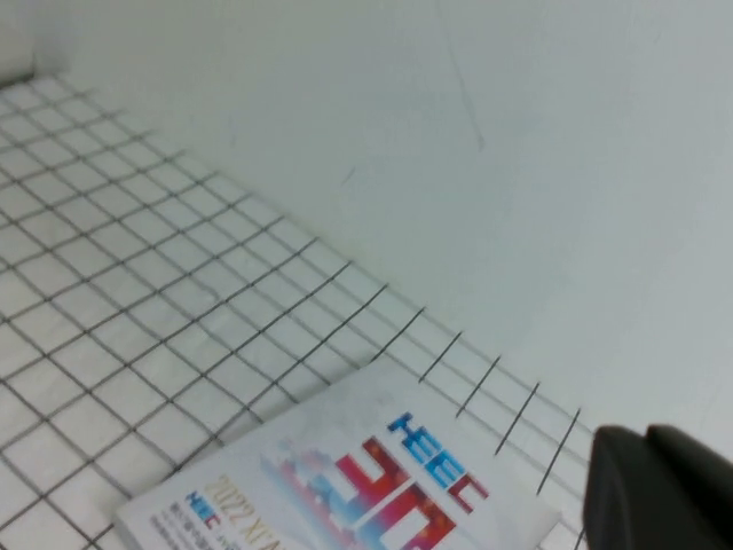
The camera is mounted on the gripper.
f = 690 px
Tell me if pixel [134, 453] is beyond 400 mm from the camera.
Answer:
Yes
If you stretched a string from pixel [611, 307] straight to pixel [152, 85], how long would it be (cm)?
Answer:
About 56.9 cm
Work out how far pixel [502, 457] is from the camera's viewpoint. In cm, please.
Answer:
About 65.2 cm
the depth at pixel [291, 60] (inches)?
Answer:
About 27.8 in
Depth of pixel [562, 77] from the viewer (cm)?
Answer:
About 57.7 cm
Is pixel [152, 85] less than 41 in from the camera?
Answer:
Yes
